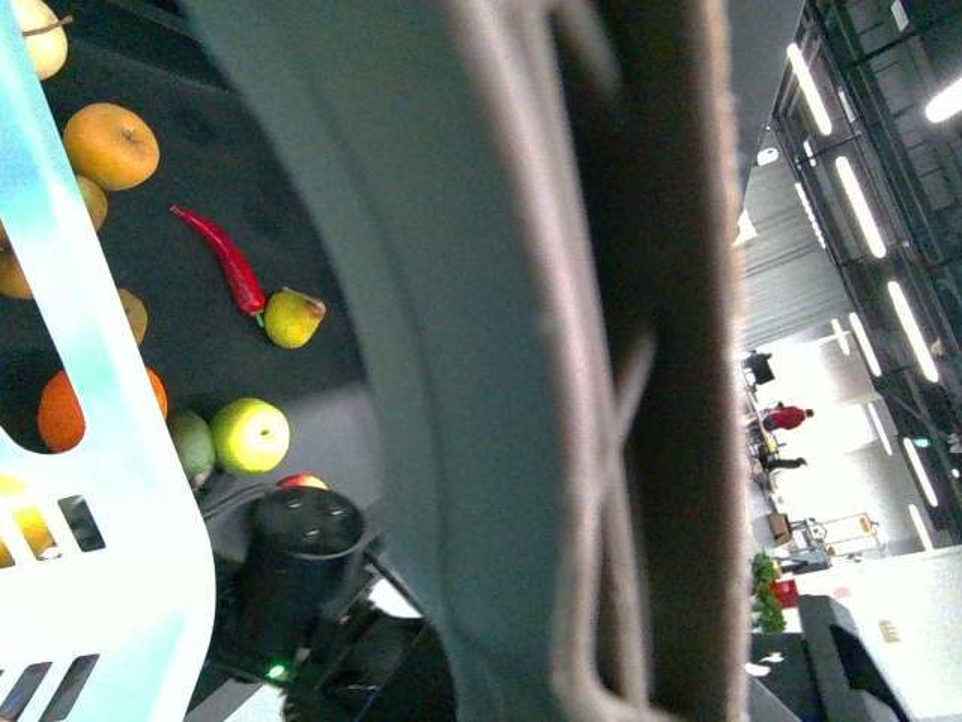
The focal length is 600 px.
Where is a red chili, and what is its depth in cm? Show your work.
Position in the image: (248, 297)
Edges: (193, 212), (262, 312)
Apparent size = sqrt((262 - 193)**2 + (312 - 212)**2) = 121 px
True size ~ 13.9 cm
Depth = focal length * true size / apparent size = 600 * 13.9 / 121 = 68.9 cm
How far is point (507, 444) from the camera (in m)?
0.075
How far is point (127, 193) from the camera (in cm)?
64.1
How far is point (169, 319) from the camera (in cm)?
63.5
